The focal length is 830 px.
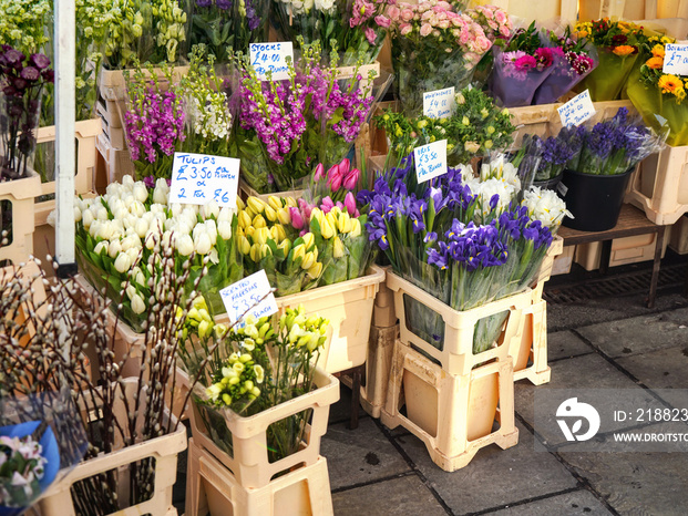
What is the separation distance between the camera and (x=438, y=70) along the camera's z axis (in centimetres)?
314

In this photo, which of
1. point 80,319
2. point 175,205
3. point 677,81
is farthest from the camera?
point 677,81

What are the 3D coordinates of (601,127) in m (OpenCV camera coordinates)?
(1.01, -0.51, 3.24)

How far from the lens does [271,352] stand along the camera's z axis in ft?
7.02

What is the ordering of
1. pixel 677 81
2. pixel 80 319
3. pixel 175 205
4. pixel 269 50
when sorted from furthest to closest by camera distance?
pixel 677 81, pixel 269 50, pixel 175 205, pixel 80 319

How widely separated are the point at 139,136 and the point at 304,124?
520 millimetres

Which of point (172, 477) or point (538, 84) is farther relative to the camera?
point (538, 84)

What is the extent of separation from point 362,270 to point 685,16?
2365 millimetres

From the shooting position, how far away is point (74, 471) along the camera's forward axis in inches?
68.3

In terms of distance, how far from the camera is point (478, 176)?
10.3ft

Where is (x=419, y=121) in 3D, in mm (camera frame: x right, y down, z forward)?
(259, -469, 2849)

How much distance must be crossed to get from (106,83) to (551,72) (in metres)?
1.71

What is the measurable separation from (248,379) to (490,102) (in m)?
1.55

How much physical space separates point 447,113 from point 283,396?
1.42 m

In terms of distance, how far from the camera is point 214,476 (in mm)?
2170

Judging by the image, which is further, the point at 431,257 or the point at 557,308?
the point at 557,308

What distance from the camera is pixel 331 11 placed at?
2.95 m

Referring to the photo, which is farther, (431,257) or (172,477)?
(431,257)

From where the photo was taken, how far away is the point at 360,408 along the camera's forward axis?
298cm

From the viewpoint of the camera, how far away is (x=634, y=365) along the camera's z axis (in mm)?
3226

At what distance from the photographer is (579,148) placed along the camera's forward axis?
3.21 meters

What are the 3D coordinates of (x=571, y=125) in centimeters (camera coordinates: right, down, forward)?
(91, -53, 330)

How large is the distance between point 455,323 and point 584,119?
134 cm
